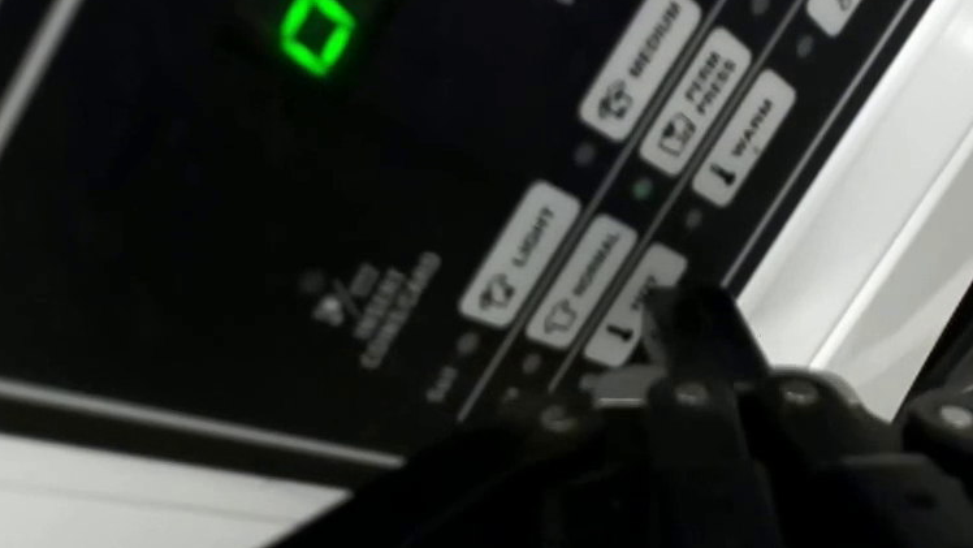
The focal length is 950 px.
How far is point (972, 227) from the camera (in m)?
0.240
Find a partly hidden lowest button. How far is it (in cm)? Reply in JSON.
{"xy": [628, 327], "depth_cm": 17.0}
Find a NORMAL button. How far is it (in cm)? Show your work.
Pixel: (583, 281)
Edges: (543, 344), (619, 222)
Size in the image = sqrt((619 - 543)**2 + (344 - 222)**2) = 144 px
Real size ~ 2.4 cm
Distance from the camera = focal length * real size / size in the image = 950 * 2.4 / 144 = 15.8 cm
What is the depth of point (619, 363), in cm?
17.4
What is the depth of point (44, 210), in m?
0.105
